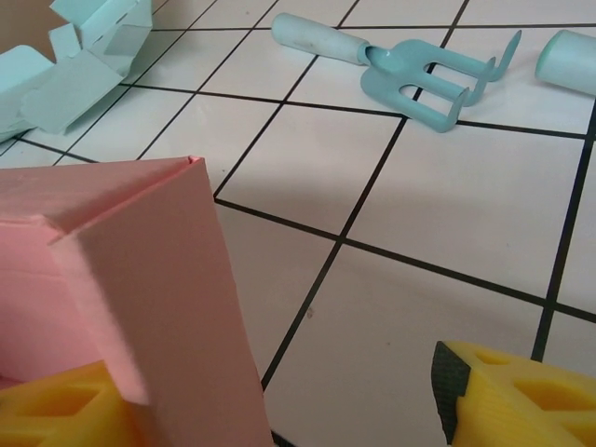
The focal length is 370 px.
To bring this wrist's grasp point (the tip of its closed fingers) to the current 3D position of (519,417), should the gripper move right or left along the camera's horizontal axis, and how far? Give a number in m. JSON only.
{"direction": "right", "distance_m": 0.033}

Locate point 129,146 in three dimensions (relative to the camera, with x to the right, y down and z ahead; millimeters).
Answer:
(-148, -71, 322)

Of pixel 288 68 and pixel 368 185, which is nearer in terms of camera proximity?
pixel 368 185

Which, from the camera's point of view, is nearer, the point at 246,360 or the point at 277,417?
the point at 246,360

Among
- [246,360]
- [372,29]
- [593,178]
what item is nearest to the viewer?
[246,360]

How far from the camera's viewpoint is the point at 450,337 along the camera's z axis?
159 millimetres

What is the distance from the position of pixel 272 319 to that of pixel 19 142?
38.2 centimetres

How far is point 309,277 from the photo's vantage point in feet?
0.644

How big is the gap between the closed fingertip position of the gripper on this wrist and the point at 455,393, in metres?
0.035

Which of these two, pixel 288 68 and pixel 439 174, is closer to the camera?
pixel 439 174

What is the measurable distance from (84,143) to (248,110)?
0.569ft

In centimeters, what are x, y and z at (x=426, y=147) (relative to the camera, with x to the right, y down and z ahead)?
(7.8, -4.8, 22.1)

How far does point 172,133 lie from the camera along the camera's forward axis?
313 millimetres

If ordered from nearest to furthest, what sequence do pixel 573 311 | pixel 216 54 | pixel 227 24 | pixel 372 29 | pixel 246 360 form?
pixel 246 360 < pixel 573 311 < pixel 372 29 < pixel 216 54 < pixel 227 24

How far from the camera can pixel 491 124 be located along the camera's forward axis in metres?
0.216

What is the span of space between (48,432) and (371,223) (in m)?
0.171

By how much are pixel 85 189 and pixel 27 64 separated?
0.567 meters

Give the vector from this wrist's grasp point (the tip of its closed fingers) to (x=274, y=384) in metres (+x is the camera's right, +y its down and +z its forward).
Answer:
(-0.013, 0.038, 0.077)

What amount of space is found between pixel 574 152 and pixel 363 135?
11.6cm

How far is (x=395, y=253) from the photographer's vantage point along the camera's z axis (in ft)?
0.619

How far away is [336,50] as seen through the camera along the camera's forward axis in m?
0.285

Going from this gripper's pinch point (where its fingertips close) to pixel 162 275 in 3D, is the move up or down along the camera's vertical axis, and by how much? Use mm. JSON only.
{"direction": "up", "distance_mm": 26}

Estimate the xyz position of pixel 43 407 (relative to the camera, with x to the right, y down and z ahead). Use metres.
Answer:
(-0.046, 0.033, 0.066)

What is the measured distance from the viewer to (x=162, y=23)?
46.1cm

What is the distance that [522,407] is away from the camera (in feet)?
0.196

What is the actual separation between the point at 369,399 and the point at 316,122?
18.5 centimetres

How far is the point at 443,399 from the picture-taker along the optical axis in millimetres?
88
